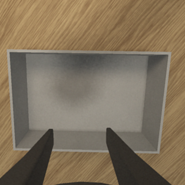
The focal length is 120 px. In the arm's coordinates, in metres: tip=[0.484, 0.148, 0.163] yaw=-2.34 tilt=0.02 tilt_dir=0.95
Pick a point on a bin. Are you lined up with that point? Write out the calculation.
Bin: pixel (88, 98)
Where the gripper would land: (80, 94)
Gap right in the image ≈ 0.016 m
Gap up in the image ≈ -0.009 m
Image right, in the arm's axes = (cos(yaw), sin(yaw)) = (cos(-2.34), sin(-2.34)) = (-0.696, -0.718)
Image up, in the arm's axes = (-sin(yaw), cos(yaw)) = (0.718, -0.696)
Move = gap right × image right + gap up × image up = 0.016 × (-0.696, -0.718) + (-0.009) × (0.718, -0.696) = (-0.018, -0.005) m
New position = tip + move = (0.484, 0.148) + (-0.018, -0.005) = (0.466, 0.143) m
Length of the move = √((-0.018)² + (-0.005)²) = 0.019 m
Lined up (within 0.02 m)? 0.019 < 0.02, so yes
